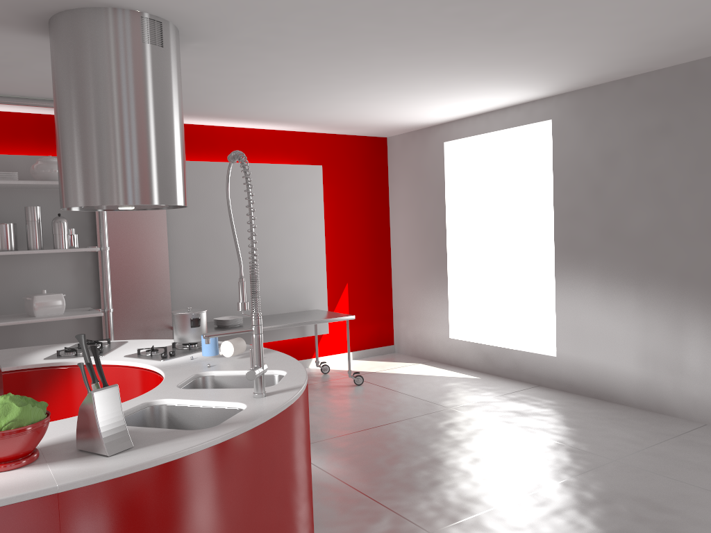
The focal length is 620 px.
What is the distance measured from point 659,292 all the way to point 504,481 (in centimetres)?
210

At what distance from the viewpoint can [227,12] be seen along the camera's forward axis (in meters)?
3.09

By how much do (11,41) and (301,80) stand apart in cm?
186

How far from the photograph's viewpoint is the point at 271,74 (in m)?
4.31

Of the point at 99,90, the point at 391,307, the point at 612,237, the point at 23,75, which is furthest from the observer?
the point at 391,307

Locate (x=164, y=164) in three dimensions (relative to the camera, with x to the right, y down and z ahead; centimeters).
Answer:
(-98, -52, 314)

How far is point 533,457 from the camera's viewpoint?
3.92 meters

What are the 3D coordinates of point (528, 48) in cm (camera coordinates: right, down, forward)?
(109, -138, 390)

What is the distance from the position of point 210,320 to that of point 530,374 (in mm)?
3069

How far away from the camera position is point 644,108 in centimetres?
468

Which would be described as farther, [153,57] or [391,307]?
[391,307]

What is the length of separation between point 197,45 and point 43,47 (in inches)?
34.2

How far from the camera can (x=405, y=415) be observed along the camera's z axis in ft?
16.2

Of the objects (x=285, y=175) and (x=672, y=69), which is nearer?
(x=672, y=69)

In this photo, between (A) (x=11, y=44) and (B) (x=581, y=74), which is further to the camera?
(B) (x=581, y=74)

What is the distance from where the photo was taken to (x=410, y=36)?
11.7 ft

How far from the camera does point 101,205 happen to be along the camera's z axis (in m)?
3.11

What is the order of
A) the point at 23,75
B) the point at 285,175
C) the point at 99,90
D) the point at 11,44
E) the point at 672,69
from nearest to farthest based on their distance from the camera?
the point at 99,90, the point at 11,44, the point at 23,75, the point at 672,69, the point at 285,175

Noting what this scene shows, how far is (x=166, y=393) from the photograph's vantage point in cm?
237

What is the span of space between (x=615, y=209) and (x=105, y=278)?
417 cm

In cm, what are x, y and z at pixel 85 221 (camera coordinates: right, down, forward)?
(-230, -38, 526)

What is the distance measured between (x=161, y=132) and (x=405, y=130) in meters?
4.16

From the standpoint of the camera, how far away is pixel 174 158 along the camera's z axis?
10.5 feet
